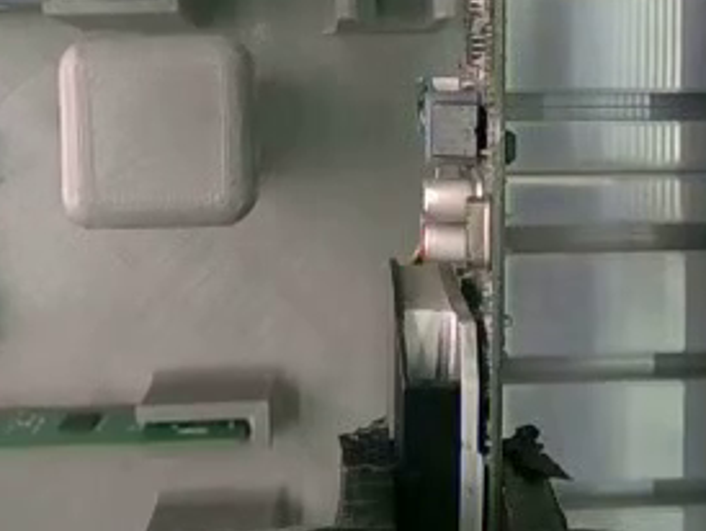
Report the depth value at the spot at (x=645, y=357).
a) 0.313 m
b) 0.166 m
a
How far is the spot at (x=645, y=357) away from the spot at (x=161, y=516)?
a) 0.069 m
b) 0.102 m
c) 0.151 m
c
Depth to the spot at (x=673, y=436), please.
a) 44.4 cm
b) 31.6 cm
b
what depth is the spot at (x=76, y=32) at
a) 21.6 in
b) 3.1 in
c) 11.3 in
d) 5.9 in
c
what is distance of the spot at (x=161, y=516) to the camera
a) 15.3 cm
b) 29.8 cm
b
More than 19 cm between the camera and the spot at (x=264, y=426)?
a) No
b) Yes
b
